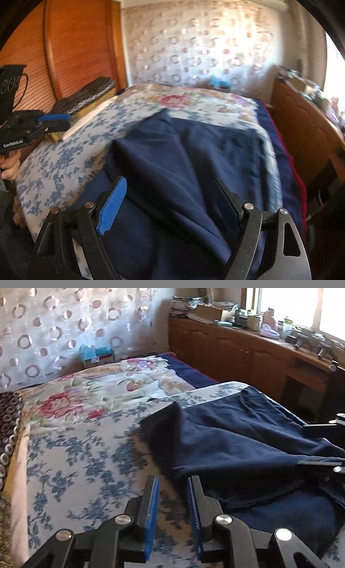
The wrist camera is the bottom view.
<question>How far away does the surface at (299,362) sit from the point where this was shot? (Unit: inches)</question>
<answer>The camera is 41.1 in from the surface at (299,362).</answer>
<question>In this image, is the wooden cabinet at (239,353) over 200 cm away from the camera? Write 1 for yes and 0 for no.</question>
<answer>0</answer>
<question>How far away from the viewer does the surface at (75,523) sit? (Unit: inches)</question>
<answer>Maybe 7.6 in.</answer>
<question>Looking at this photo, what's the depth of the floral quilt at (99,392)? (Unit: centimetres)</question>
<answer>Around 100.9 cm.</answer>
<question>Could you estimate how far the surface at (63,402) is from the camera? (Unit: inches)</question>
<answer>Roughly 36.7 in from the viewpoint.</answer>
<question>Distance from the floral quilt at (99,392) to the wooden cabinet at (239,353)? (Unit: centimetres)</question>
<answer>Somewhere around 109.5 cm.</answer>
